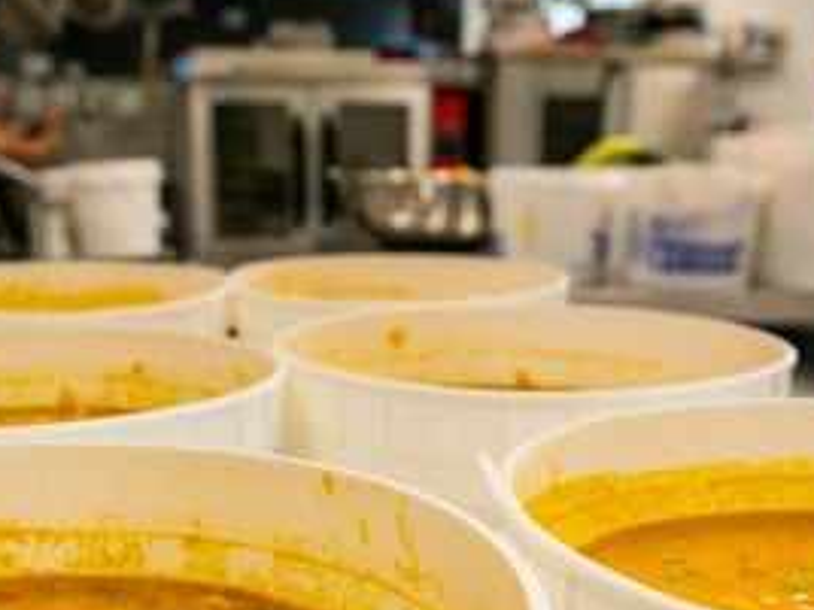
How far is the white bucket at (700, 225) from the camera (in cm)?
233.4
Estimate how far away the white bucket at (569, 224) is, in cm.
255.9
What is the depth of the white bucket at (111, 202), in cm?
279.3
